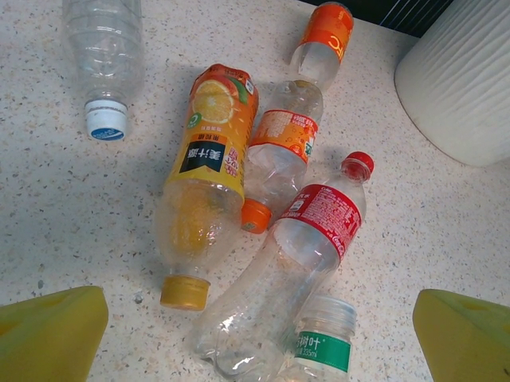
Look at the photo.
Cutting away the image from the top down, is the red-labelled bottle at pixel (x=315, y=227) gone before the green-labelled bottle at pixel (x=318, y=347)? yes
Which direction word would guide someone correctly about where the orange-juice bottle at pixel (x=206, y=176) is relative to the green-labelled bottle at pixel (x=318, y=347), left or right? left
A graduated filter darkens the photo progressively toward its bottom edge. Which of the red-labelled bottle at pixel (x=315, y=227) or the crumpled bottle at pixel (x=280, y=150) gets darkened more? the red-labelled bottle
If y coordinates were measured upward from the bottom edge of the photo, which of the orange-sleeved bottle at pixel (x=324, y=36) or the green-labelled bottle at pixel (x=318, y=347) would have the smaller y? the green-labelled bottle
